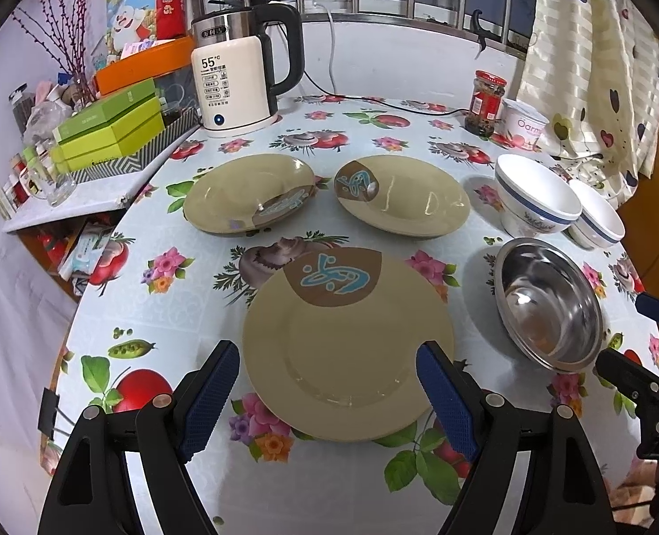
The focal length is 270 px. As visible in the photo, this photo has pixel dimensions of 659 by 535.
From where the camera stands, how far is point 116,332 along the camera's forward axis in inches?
7.45

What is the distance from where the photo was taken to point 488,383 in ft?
0.541

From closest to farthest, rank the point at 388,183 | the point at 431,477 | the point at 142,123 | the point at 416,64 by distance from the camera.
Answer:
the point at 431,477 < the point at 388,183 < the point at 142,123 < the point at 416,64

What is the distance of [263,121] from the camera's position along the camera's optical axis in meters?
0.427

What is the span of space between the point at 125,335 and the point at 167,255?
0.094 metres

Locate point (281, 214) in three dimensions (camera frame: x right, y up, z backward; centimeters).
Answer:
(-4.4, 4.9, -24.6)

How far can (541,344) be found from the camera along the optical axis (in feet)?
0.584

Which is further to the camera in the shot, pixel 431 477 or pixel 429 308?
pixel 429 308

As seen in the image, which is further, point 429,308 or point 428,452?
point 429,308

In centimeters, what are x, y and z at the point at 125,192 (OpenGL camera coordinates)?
(-33.1, 12.5, -34.0)

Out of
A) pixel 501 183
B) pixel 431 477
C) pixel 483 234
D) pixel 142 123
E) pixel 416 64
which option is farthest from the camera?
pixel 416 64

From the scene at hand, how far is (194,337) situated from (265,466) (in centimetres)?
11.2

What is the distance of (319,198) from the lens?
0.966 feet

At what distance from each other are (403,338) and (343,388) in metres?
0.057

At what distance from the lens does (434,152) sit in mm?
372

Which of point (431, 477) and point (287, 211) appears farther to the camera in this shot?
point (287, 211)

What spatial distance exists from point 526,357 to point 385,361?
0.125 metres

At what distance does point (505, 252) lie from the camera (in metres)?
0.192

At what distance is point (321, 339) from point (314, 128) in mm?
370

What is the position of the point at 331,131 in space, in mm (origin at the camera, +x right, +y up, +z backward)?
(4, 226, -413)

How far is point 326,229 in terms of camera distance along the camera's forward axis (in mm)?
262

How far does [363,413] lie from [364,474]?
1.66 inches

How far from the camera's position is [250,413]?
158 mm
